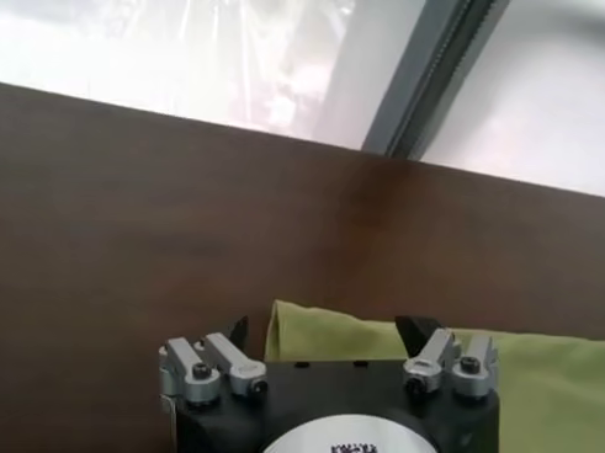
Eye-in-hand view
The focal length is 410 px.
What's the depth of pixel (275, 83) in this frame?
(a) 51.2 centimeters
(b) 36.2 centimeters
(a) 51.2 centimeters
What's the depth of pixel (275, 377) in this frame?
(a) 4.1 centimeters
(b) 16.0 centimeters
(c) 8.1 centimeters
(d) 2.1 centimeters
(b) 16.0 centimeters
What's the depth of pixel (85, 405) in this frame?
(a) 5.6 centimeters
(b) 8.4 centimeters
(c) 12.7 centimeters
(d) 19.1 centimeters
(d) 19.1 centimeters
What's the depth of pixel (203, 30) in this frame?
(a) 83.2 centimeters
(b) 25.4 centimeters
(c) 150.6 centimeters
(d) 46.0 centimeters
(d) 46.0 centimeters
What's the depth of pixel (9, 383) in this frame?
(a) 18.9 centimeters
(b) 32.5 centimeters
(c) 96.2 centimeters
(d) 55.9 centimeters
(a) 18.9 centimeters
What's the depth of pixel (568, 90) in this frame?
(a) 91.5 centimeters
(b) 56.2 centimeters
(b) 56.2 centimeters
